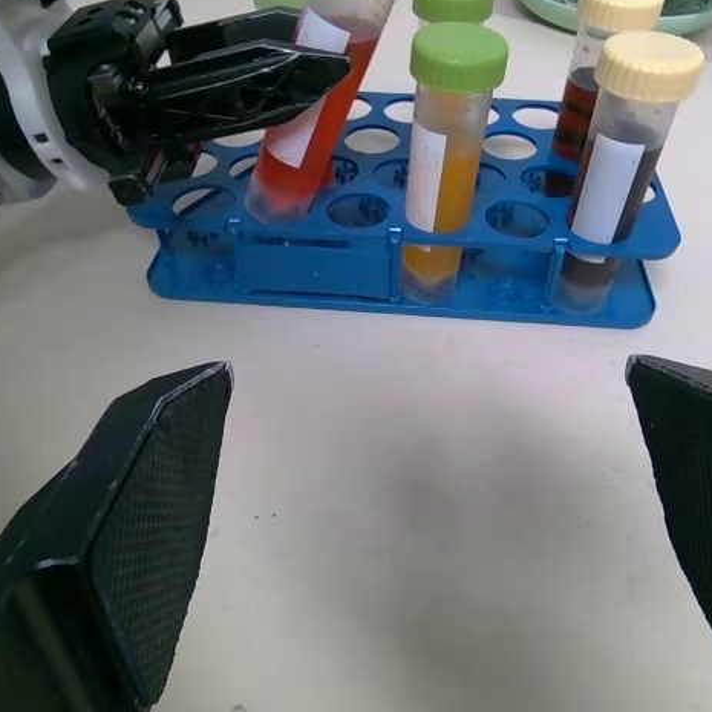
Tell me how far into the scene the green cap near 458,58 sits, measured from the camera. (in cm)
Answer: 19.9 cm
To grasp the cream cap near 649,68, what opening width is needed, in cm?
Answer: 3.4 cm
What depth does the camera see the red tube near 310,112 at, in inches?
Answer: 8.8 in
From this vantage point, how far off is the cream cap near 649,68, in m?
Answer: 0.200 m
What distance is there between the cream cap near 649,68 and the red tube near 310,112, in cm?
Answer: 11.8 cm
